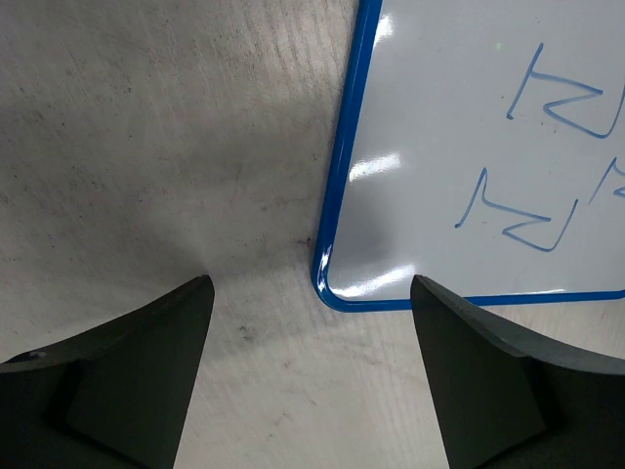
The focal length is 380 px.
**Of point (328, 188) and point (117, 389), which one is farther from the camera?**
The more distant is point (328, 188).

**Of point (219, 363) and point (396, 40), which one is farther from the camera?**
The more distant is point (219, 363).

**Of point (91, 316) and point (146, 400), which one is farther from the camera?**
The more distant is point (91, 316).

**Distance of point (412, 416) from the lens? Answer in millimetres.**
Estimated at 230 millimetres.

